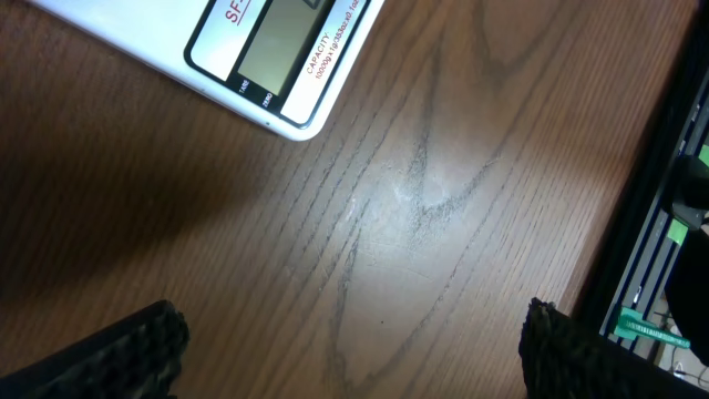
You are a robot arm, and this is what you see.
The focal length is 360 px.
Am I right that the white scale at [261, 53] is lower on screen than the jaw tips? No.
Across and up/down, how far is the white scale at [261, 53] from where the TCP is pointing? 1.5 inches left, 2.4 inches up.
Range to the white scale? Approximately 5.7 inches.
